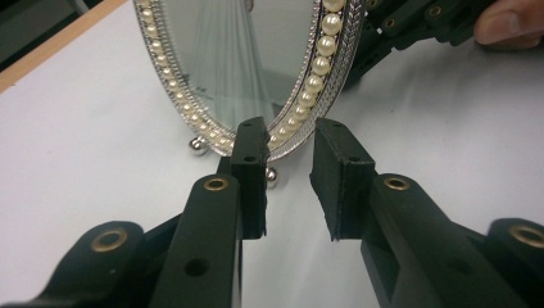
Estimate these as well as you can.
Give me the depth of the spot at (243, 222). Round it. 0.09 meters
Estimate depth: the spot at (222, 64). Round it. 0.16 meters
which of the spot at (199, 127) and the spot at (390, 30) does the camera see from farther away the spot at (199, 127)
What's the camera depth reading for the spot at (499, 230)? Round it. 0.06 meters
Out of the spot at (193, 144) and the spot at (343, 26), which one is the farther away? the spot at (193, 144)
